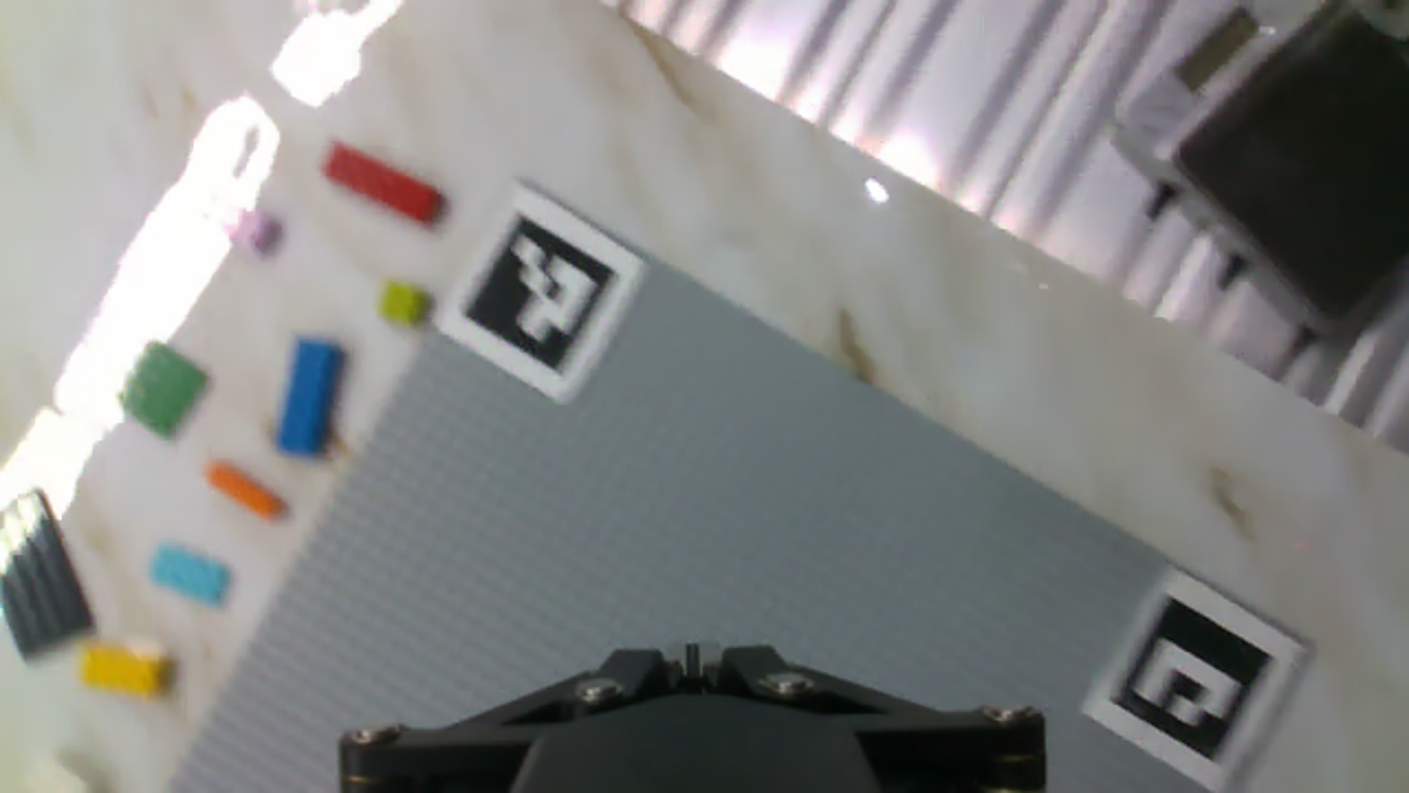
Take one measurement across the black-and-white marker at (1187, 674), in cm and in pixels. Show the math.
Real size ≈ 6.8 cm
Edge pixels: (1128, 639), (1271, 725)
Size in pixels = √((1271 − 1128)² + (725 − 639)²) = 167 px
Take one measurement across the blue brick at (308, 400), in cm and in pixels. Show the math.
Real size ≈ 4.9 cm
Edge pixels: (297, 455), (322, 341)
Size in pixels = √((322 − 297)² + (455 − 341)²) = 117 px
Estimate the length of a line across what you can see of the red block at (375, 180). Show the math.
Real size ≈ 5.3 cm
Edge pixels: (328, 157), (438, 212)
Size in pixels = √((438 − 328)² + (212 − 157)²) = 123 px
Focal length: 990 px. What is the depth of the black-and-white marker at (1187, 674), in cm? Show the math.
Depth = focal length × real size / size in pixels = 990 × 6.8 / 167 = 40.3 cm
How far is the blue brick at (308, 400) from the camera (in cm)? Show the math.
Depth = focal length × real size / size in pixels = 990 × 4.9 / 117 = 41.5 cm
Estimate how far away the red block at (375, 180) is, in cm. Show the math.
Depth = focal length × real size / size in pixels = 990 × 5.3 / 123 = 42.7 cm
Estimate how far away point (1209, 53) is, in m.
0.422
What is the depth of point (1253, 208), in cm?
41.7
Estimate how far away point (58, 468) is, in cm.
42.6
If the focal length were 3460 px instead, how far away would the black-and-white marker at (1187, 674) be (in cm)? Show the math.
Depth = focal length × real size / size in pixels = 3460 × 6.8 / 167 = 140.9 cm
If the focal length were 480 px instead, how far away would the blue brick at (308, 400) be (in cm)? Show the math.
Depth = focal length × real size / size in pixels = 480 × 4.9 / 117 = 20.1 cm
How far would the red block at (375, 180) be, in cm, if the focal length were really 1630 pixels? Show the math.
Depth = focal length × real size / size in pixels = 1630 × 5.3 / 123 = 70.2 cm
